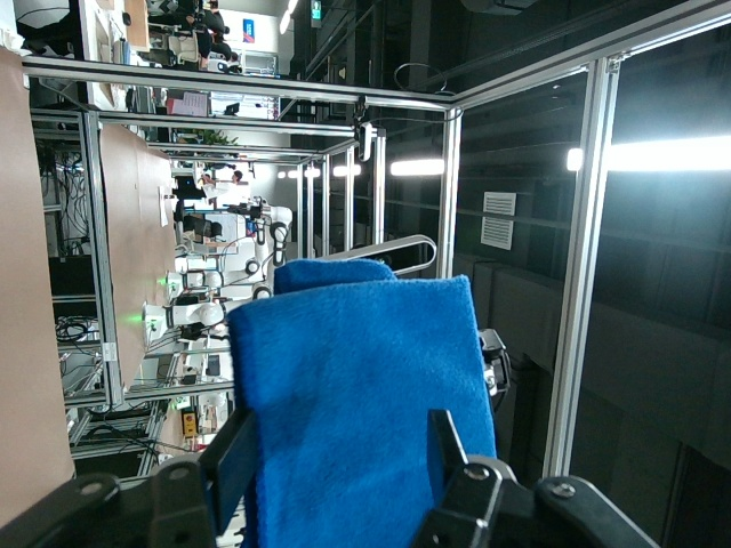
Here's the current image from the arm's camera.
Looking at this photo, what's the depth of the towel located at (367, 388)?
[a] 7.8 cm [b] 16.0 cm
[b] 16.0 cm

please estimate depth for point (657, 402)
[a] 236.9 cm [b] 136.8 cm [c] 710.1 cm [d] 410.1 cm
[a] 236.9 cm

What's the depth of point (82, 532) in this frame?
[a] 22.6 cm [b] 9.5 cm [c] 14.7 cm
[b] 9.5 cm

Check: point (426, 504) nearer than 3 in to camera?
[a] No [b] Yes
[a] No

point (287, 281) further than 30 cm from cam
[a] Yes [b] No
[b] No

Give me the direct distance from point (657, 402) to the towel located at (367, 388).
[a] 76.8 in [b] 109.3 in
[b] 109.3 in

